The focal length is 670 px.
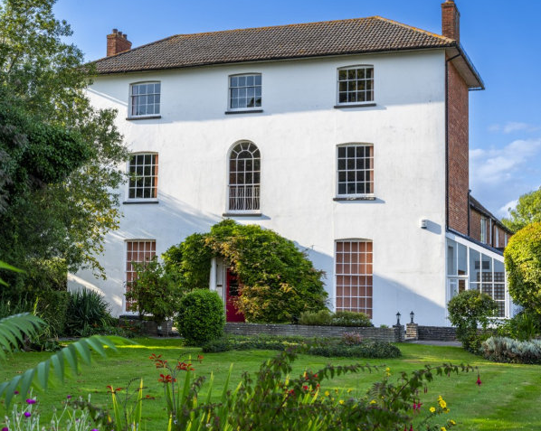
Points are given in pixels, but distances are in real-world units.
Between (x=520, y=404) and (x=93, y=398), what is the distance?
6127mm

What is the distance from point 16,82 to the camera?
16.3m

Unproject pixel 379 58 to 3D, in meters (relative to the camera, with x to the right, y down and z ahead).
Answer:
(3.87, -5.59, 23.68)

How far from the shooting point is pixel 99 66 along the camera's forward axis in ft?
88.6

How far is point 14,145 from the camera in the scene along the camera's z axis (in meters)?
14.6

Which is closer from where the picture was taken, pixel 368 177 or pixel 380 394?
pixel 380 394

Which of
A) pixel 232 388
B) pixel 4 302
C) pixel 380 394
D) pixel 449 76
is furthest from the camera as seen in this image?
pixel 449 76

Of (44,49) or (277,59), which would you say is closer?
(44,49)

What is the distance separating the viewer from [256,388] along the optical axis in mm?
4398

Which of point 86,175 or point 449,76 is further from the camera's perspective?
point 449,76

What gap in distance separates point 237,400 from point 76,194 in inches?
591

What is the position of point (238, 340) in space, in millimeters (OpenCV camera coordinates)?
(-867, 3367, 18026)

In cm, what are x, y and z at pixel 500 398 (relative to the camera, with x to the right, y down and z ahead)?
(354, 281, 1032)

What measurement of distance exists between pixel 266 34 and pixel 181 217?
8158 millimetres

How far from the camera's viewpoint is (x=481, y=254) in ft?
73.7

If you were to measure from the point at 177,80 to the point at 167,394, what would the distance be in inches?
900

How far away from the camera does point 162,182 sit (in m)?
26.0

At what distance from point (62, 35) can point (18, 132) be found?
171 inches

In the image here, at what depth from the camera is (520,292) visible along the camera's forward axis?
1711 cm

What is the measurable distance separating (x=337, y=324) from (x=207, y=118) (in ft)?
32.2

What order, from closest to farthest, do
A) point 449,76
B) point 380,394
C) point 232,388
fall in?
point 380,394, point 232,388, point 449,76

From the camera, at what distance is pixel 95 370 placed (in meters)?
12.4

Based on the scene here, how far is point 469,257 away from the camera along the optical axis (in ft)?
73.3
